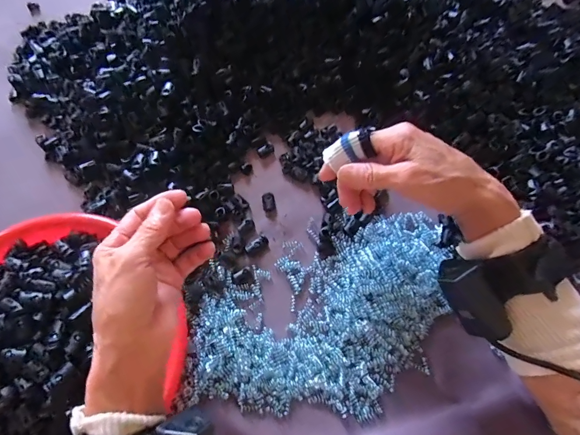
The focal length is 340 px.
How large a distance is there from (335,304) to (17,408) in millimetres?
310

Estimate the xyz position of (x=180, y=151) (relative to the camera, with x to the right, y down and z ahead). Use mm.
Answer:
(-122, -73, 373)

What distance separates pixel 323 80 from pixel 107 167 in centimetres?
27.6

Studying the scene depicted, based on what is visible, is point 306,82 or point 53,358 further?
point 306,82

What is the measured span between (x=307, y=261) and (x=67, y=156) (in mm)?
303

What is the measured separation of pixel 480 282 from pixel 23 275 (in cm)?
41.2

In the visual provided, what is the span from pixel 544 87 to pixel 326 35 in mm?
267

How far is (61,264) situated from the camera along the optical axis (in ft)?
1.10

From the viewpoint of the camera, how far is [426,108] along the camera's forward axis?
0.42 m

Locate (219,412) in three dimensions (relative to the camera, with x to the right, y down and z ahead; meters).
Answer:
(-0.069, 0.190, 0.330)

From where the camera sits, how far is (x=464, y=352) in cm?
36.3

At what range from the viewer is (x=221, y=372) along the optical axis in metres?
0.34

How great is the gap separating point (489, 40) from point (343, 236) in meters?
0.30

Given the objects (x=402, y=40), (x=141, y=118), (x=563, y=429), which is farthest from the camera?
(x=402, y=40)

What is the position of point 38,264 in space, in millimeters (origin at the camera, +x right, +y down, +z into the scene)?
(-258, 48, 333)

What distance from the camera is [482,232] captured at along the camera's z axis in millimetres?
288

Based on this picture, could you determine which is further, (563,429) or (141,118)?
(141,118)

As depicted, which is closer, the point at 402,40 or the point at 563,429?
the point at 563,429

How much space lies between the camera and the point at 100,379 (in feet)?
0.70

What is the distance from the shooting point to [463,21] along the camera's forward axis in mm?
443

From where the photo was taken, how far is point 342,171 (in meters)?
0.29

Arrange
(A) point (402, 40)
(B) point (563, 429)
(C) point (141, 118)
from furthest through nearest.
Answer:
1. (A) point (402, 40)
2. (C) point (141, 118)
3. (B) point (563, 429)

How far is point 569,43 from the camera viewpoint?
0.45 meters
